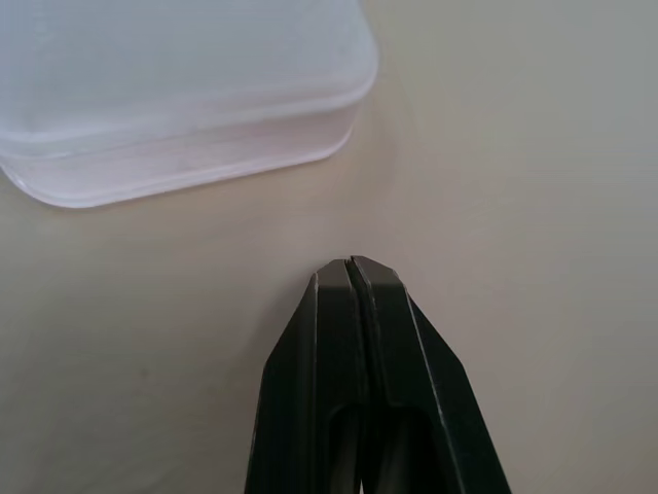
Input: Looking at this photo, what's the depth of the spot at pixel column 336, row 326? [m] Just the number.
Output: 0.07
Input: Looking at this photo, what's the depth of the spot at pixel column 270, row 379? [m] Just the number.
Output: 0.06
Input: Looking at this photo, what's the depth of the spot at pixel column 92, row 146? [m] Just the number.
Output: 0.08
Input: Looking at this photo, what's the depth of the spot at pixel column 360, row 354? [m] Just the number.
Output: 0.06
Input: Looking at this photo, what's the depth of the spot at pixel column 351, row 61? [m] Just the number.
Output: 0.09
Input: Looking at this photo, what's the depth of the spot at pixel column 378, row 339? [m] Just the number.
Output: 0.06
